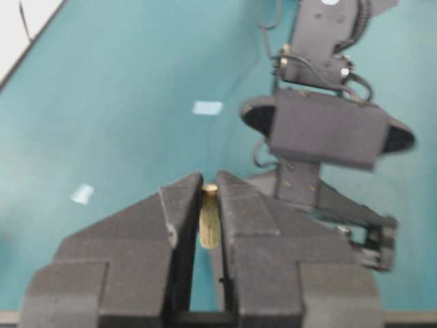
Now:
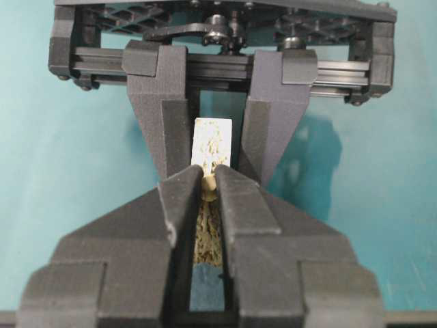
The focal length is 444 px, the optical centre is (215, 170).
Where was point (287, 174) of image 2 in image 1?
hidden
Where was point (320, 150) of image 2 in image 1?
hidden
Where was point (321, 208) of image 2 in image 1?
out of view
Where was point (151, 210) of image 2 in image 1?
on the gripper
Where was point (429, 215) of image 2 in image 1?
out of view
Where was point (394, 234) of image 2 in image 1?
out of view
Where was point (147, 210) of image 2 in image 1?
on the gripper
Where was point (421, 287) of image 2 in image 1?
out of view
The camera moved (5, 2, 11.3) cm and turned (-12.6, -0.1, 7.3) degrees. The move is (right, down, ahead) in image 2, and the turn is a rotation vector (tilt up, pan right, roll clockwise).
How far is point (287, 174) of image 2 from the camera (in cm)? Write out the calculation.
In image 1: hidden, so can't triangulate
Depth by eye ~ 23.6 cm
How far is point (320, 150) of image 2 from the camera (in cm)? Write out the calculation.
In image 1: hidden, so can't triangulate
Depth by eye ~ 24.2 cm
